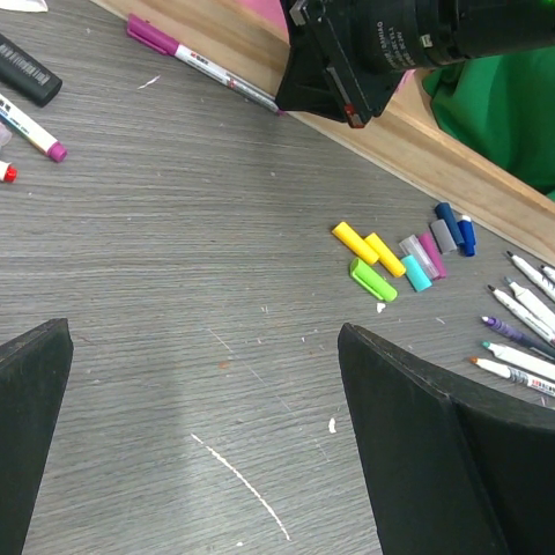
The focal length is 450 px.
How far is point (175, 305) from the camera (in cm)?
27.1
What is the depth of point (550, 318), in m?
0.424
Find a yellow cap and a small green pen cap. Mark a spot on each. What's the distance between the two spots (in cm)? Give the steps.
Yellow cap: at (345, 234), depth: about 34.6 cm
Small green pen cap: at (363, 274), depth: about 33.9 cm
Gap in the image plane: about 3.3 cm
Depth gap = 34.6 - 33.9 = 0.7 cm
Straight-line distance = sqrt(gap in the image plane^2 + depth gap^2) = sqrt(3.3^2 + 0.7^2) = 3.4 cm
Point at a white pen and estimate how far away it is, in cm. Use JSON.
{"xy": [504, 353], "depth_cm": 37.8}
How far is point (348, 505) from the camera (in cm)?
27.1
